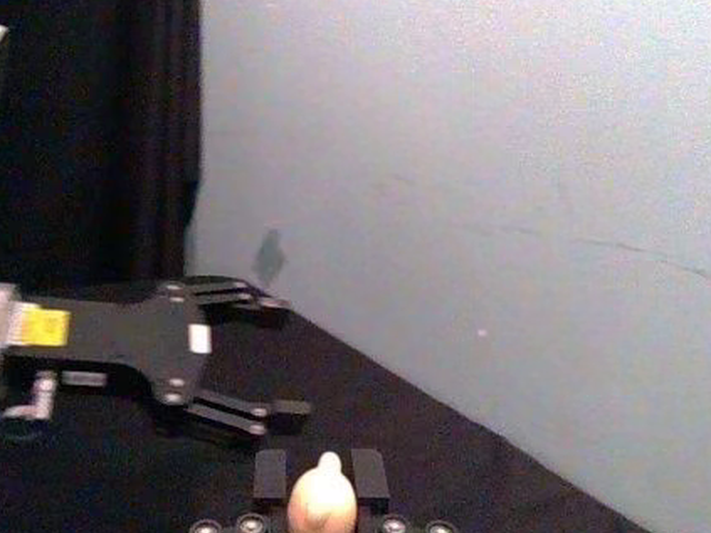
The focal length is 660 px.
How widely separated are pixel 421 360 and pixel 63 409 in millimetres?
316

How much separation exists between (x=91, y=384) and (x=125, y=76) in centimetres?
68.4

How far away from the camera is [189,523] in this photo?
0.397m

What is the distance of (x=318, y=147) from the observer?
718mm

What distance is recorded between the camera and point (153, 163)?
89.6 centimetres

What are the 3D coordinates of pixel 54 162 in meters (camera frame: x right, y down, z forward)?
(-0.409, -0.142, 0.862)

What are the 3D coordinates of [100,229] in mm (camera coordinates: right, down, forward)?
(-368, -53, 923)

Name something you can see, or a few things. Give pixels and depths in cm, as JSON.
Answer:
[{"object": "stirring spoon", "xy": [320, 517], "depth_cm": 14.2}]

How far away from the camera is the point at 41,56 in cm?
81.7

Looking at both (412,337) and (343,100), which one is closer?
(412,337)

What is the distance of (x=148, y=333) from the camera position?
326 millimetres

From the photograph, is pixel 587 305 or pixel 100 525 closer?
pixel 100 525

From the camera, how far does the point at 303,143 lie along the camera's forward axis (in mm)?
736

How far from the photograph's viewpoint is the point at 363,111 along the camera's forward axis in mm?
654

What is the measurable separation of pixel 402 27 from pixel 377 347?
306 millimetres

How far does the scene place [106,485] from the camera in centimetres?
42.2

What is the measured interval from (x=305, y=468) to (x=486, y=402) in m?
0.172

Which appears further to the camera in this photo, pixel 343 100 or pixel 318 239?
pixel 318 239
